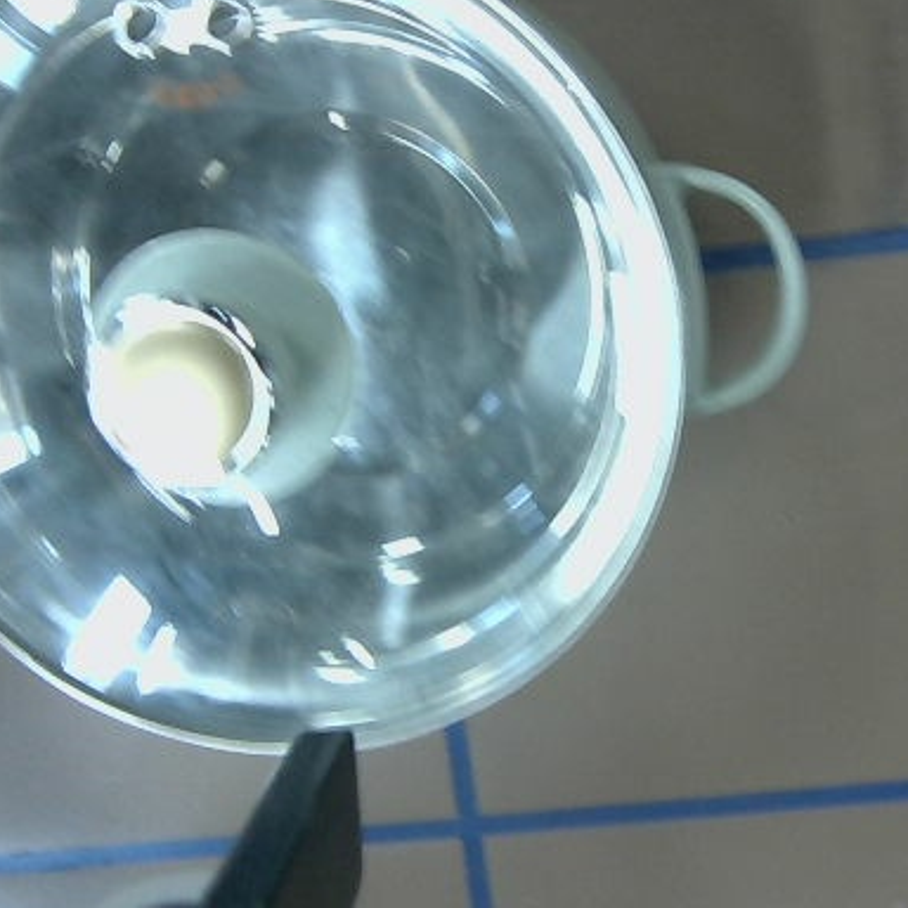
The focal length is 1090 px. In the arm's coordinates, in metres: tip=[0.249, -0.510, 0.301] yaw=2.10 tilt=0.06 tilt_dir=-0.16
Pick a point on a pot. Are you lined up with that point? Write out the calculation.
Pot: at (161, 410)
Where the gripper would land: (665, 454)
Offset right in the image ~ -0.128 m
Offset up in the image ~ 0.025 m
Image right, in the arm's axes = (cos(yaw), sin(yaw)) = (cos(2.10), sin(2.10)) = (-0.505, 0.863)
Image up, in the arm's axes = (-sin(yaw), cos(yaw)) = (-0.863, -0.505)
Move = offset right * image right + offset up * image up = -0.128 * (-0.505, 0.863) + 0.025 * (-0.863, -0.505) = (0.043, -0.123) m
Target = tip + move = (0.249, -0.510) + (0.043, -0.123) = (0.292, -0.633) m
Length of the move = sqrt(0.043**2 + (-0.123)**2) = 0.130 m
Lined up (within 0.02 m)? 0.130 >= 0.02, so no
